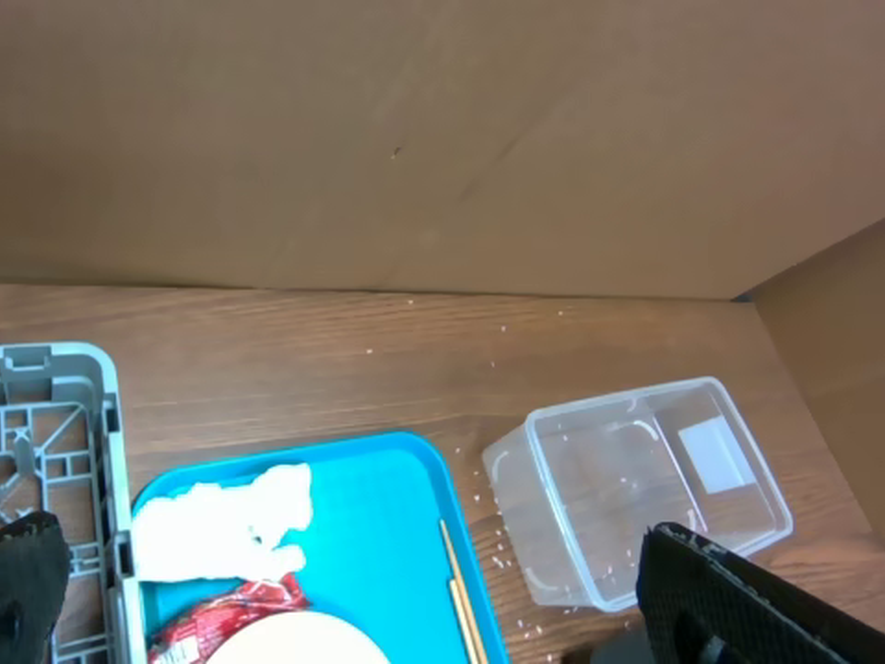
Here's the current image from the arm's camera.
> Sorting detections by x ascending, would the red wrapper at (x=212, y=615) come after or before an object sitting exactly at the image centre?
before
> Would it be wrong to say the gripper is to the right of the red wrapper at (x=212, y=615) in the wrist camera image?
no
